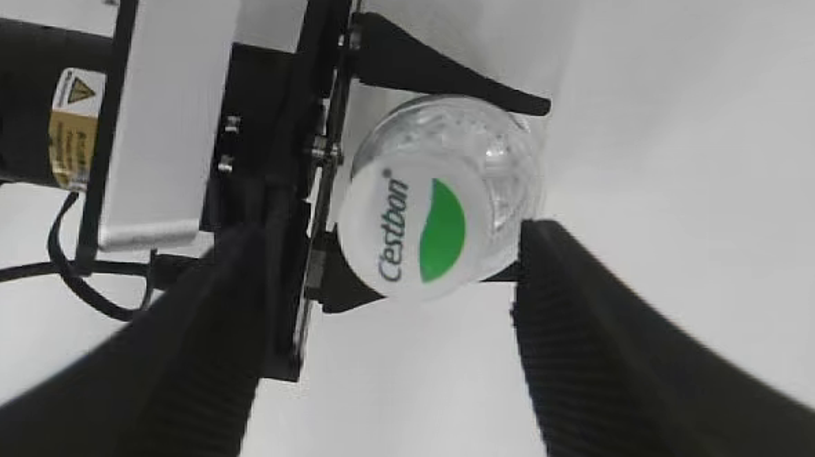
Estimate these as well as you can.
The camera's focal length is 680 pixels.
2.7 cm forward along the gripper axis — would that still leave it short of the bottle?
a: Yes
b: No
b
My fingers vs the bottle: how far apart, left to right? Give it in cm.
1 cm right
